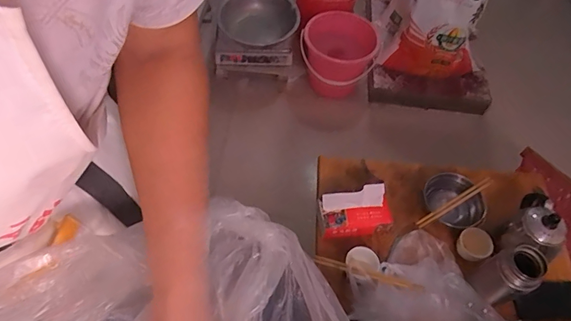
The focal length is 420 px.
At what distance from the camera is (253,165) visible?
1.819 meters

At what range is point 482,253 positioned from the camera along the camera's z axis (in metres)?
0.961

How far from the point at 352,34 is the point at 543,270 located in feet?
4.237

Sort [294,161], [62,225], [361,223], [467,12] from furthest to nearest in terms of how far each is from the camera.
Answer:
[294,161] > [467,12] > [361,223] > [62,225]

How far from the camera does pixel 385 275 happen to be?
34.76 inches

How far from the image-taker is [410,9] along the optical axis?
5.256 feet

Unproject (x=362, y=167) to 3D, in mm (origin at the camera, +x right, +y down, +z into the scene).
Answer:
(201, 18, 1095)

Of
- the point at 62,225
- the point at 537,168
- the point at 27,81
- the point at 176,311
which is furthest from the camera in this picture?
the point at 537,168

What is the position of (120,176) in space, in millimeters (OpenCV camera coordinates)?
(-194, 19, 494)

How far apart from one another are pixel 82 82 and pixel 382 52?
172.8 cm

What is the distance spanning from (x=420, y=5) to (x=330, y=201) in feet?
3.205

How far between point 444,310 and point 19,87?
79.0 centimetres

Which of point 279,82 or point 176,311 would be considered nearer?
point 176,311

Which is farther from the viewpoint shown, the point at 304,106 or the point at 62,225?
the point at 304,106

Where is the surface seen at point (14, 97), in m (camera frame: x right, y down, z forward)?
(-0.143, -0.033, 0.222)

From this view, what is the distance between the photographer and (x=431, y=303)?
808 mm

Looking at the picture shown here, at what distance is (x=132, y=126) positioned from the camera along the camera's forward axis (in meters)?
0.400

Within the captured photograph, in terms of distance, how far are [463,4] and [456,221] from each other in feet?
2.933

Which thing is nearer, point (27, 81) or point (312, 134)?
point (27, 81)

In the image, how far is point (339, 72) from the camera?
1945 mm

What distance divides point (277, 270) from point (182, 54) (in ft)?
0.767

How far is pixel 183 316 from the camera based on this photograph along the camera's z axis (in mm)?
346

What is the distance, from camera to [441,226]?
3.253 ft
